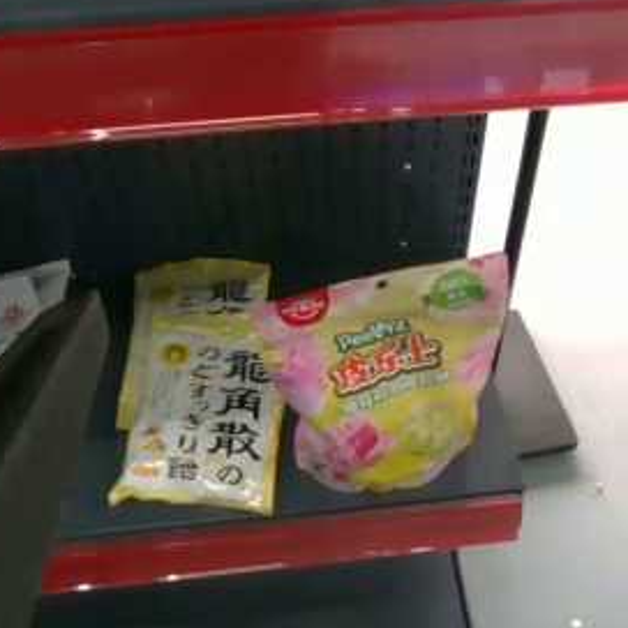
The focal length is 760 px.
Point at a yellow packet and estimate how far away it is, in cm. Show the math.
Pixel: (206, 432)
Opposite edges: (141, 406), (281, 419)
Span in the image = √((281 - 141)² + (419 - 406)²) = 141 px
Real span ≈ 12.0 cm
Depth = focal length · real span / span in the image = 760 · 12.0 / 141 = 64.7 cm
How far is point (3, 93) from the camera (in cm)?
27.3
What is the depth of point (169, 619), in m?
0.96
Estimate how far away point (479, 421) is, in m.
0.67
